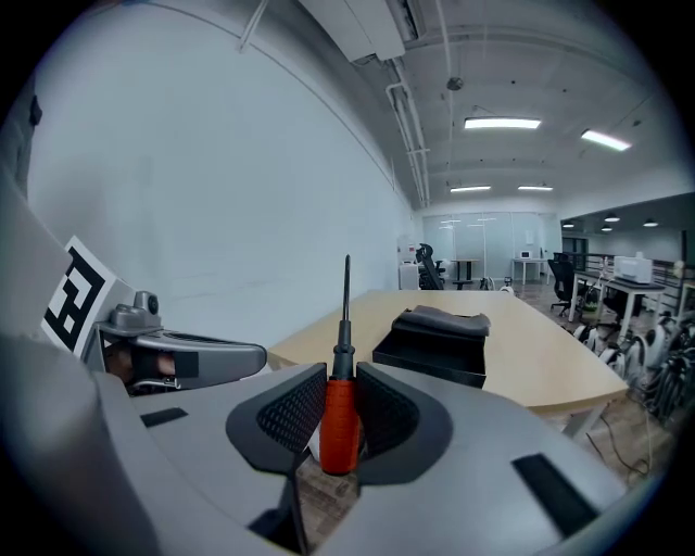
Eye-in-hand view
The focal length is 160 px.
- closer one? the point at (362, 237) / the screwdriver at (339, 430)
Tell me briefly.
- The screwdriver at (339, 430).
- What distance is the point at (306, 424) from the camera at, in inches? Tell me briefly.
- 3.0 inches or so.
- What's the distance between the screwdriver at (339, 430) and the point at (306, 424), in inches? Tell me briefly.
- It's about 1.0 inches.
